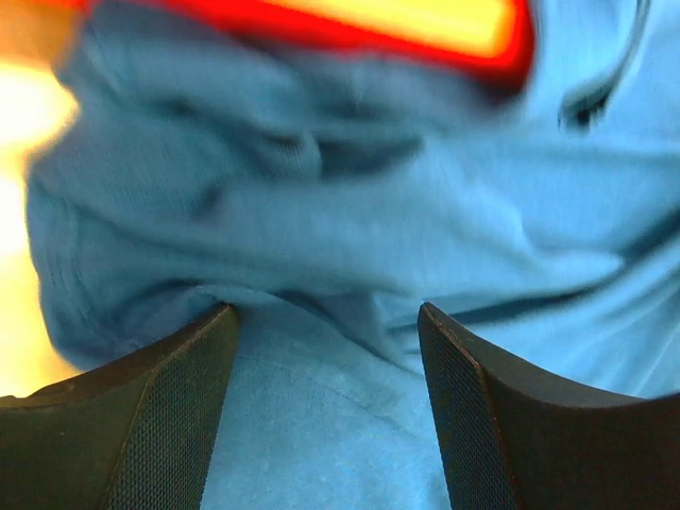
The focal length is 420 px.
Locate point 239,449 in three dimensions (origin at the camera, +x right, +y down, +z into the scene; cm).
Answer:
(-4.0, 7.3, 16.0)

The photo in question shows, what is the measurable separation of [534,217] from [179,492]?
177mm

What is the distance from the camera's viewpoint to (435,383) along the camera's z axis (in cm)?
12.6

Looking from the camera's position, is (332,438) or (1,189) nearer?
(1,189)

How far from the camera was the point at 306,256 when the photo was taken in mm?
139

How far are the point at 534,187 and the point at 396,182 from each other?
0.08 m

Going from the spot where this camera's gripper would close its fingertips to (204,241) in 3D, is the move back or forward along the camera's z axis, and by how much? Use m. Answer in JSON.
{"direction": "back", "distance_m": 0.022}

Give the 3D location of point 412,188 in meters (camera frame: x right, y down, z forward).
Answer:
(0.024, -0.024, 0.143)

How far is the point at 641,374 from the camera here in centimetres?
27.7

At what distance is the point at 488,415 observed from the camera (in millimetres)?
80

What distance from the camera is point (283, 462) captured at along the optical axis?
6.67 inches

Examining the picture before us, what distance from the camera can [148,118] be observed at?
0.374 feet

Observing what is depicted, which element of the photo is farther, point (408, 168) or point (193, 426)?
point (408, 168)

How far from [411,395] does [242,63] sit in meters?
0.15

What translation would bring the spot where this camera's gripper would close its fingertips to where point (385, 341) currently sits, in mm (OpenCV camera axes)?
(24, 15, 21)

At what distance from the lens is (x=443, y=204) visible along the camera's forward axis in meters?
0.15

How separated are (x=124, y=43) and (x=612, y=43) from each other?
121 millimetres

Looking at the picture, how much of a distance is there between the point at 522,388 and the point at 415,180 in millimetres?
84

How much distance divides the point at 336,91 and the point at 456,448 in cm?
9.5

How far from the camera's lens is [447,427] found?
0.363 ft

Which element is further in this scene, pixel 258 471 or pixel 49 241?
pixel 258 471

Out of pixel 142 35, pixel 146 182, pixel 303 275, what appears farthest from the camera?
pixel 303 275

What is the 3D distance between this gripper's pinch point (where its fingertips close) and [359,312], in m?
0.02

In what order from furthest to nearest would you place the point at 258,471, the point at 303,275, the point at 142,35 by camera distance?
the point at 258,471
the point at 303,275
the point at 142,35

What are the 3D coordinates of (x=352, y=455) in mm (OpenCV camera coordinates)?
(4, 88, 186)

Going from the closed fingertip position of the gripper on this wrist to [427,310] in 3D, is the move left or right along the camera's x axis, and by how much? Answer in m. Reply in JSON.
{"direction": "right", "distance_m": 0.035}

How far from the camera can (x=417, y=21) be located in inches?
3.28
